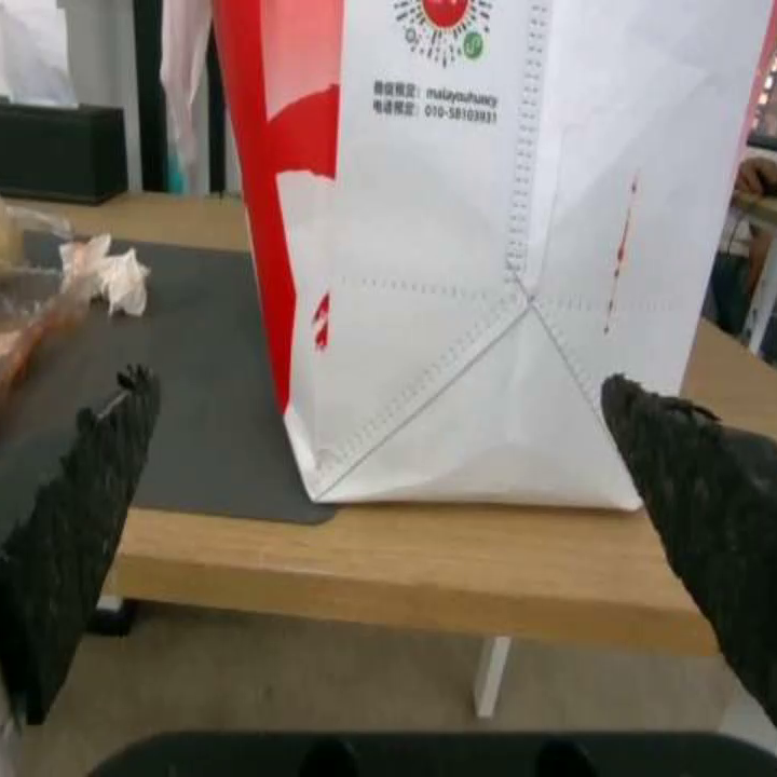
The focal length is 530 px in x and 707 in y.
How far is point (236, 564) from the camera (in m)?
0.265
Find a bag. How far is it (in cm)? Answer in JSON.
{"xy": [507, 248], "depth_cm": 25.9}
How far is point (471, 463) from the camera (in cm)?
29.6
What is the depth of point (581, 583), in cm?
27.7
